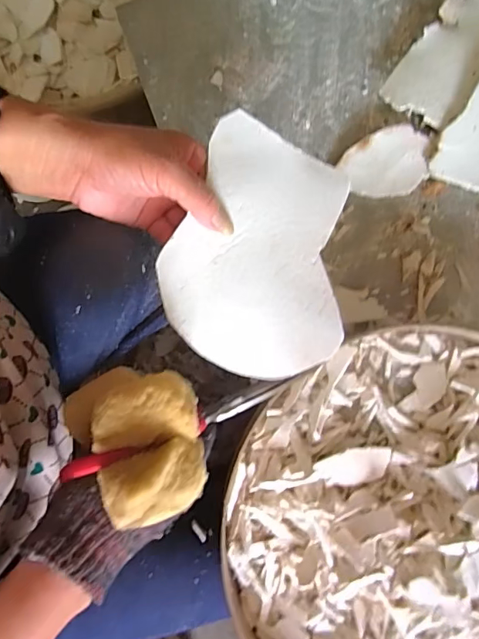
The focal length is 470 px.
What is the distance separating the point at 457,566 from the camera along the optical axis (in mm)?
356

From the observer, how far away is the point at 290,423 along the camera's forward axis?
36.9 centimetres

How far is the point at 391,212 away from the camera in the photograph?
427 millimetres

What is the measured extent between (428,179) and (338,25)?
0.603ft

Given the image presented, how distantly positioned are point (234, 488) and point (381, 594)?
131 mm

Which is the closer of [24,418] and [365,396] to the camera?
[24,418]

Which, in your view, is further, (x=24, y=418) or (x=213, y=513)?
(x=213, y=513)

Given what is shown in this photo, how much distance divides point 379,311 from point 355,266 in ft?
0.15

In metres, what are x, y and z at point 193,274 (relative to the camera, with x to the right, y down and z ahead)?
(-0.031, -0.032, 0.315)

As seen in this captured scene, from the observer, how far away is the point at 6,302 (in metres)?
0.39

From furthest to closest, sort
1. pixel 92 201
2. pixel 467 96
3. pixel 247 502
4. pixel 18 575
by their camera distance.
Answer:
pixel 467 96
pixel 247 502
pixel 92 201
pixel 18 575

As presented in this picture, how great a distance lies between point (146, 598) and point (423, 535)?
0.758ft

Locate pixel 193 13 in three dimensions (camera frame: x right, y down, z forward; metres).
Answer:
(-0.048, -0.313, 0.456)

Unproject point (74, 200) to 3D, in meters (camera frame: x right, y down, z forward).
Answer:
(-0.109, -0.080, 0.301)

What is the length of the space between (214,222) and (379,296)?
18.1cm

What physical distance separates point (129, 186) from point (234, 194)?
2.96 inches

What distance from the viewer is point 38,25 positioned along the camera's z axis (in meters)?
0.72

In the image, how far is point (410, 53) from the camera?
432 millimetres

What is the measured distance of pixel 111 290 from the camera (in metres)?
0.44

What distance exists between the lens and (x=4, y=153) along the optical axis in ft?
0.90

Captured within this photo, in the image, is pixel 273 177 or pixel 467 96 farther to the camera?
pixel 467 96

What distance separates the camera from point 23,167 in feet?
0.92

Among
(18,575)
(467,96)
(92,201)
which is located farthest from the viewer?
(467,96)
